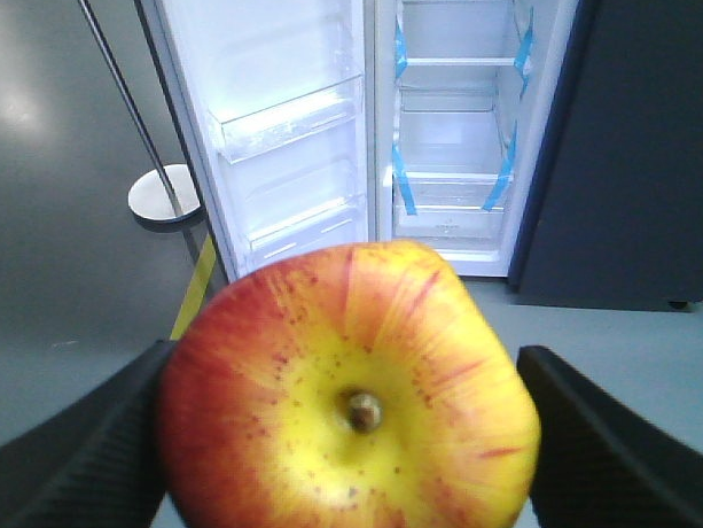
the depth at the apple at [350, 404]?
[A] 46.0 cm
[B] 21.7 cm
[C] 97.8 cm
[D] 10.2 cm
[D] 10.2 cm

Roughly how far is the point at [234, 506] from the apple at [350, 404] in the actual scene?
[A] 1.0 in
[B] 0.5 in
[A] 1.0 in

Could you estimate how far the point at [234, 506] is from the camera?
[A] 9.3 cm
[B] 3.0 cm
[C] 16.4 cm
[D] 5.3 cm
[A] 9.3 cm

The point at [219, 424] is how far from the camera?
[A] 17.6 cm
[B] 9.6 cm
[B] 9.6 cm

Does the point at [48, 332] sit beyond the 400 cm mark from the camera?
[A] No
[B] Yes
[A] No

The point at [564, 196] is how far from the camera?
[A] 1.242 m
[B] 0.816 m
[A] 1.242 m

